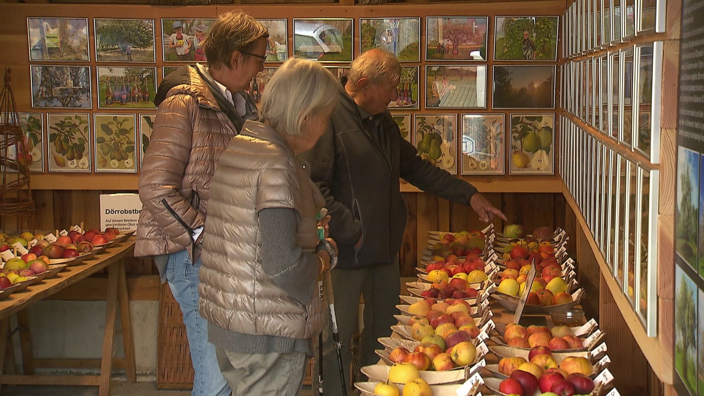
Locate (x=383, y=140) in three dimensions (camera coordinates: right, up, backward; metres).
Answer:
(0.16, 0.29, -4.08)

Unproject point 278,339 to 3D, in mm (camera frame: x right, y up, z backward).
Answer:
(-236, -456, -2645)

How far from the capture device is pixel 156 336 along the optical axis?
552 centimetres

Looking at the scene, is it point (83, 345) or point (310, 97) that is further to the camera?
point (83, 345)

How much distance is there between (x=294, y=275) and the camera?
8.38ft

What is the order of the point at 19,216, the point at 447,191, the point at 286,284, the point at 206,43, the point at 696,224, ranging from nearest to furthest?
the point at 696,224 → the point at 286,284 → the point at 206,43 → the point at 447,191 → the point at 19,216

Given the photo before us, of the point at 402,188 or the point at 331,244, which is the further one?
the point at 402,188

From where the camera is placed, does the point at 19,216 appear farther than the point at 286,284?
Yes

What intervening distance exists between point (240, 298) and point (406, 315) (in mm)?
846

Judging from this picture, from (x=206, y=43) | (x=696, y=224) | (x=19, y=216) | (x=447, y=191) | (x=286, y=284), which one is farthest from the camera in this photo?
(x=19, y=216)

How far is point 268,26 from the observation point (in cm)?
520

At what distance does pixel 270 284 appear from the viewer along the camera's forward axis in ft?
8.59

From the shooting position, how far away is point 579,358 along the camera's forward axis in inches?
95.2

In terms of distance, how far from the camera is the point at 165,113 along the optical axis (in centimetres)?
323

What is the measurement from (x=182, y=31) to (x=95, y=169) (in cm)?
107

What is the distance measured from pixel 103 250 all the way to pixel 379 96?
6.77 ft

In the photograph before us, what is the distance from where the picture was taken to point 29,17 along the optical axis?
5.27 metres

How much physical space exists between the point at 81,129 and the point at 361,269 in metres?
2.43

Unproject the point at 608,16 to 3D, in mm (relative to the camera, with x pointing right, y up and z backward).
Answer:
(771, 545, -2459)

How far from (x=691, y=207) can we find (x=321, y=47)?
3864 millimetres

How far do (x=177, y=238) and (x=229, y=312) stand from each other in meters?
0.65

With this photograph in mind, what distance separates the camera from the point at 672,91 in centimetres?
168

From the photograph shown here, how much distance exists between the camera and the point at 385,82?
153 inches
